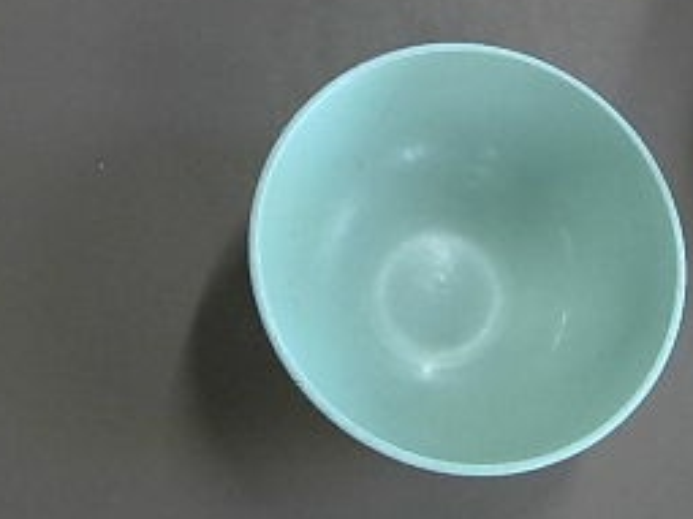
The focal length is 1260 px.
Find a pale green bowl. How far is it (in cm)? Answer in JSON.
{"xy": [468, 264], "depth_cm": 42.3}
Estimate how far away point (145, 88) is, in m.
0.431
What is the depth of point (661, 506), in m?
0.421
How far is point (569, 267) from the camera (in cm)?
41.6
